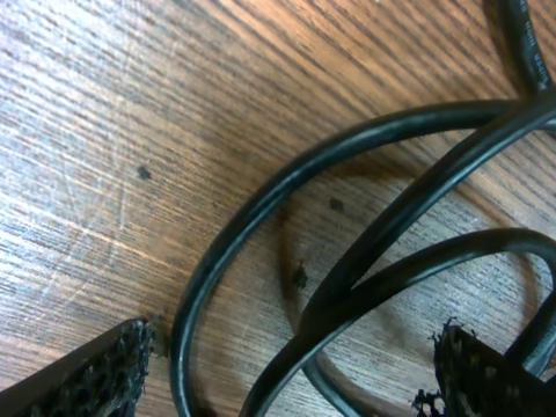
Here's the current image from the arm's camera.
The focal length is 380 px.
Your fingertips get to the dark stain near [146, 175] if you move the hand 34 millimetres left, 41 millimetres up and 10 millimetres forward.
